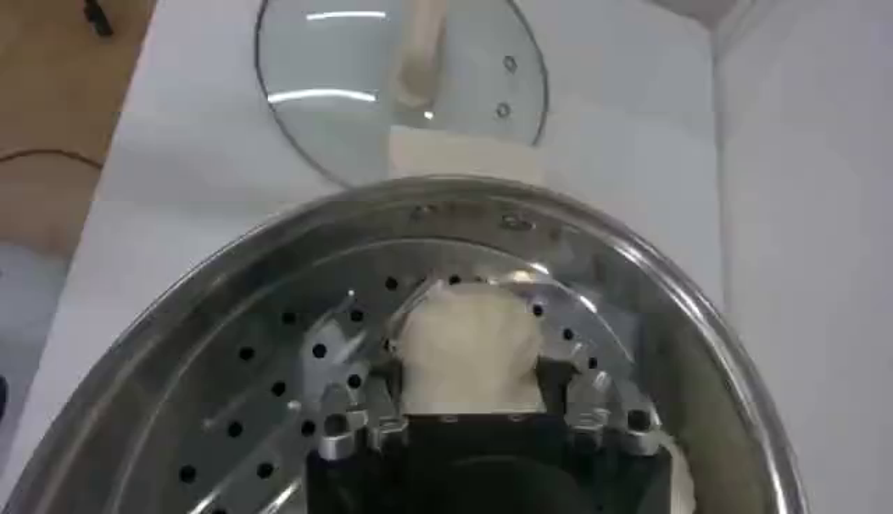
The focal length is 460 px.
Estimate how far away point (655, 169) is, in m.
0.506
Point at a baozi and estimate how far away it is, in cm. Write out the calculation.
Pixel: (466, 349)
Edges: (396, 348), (540, 348)
Size in pixels = 540 − 396 = 144 px
Actual size ≈ 6.4 cm
Distance from the camera = focal length × actual size / size in pixels = 460 × 6.4 / 144 = 20.4 cm
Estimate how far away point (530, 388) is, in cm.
19.5
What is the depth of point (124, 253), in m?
0.343
